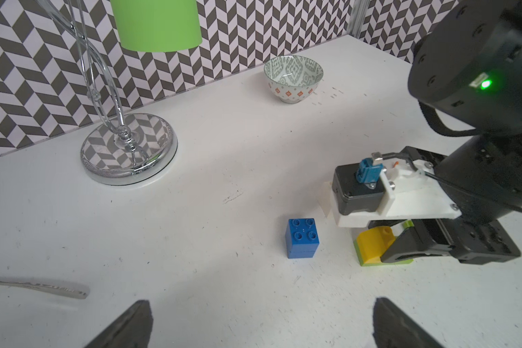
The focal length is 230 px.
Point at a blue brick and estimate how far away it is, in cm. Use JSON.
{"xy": [302, 239], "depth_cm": 25.7}
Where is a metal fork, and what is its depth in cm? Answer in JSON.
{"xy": [52, 289], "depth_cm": 24.7}
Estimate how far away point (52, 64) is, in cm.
35.4
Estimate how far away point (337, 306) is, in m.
0.249
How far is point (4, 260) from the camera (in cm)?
27.0
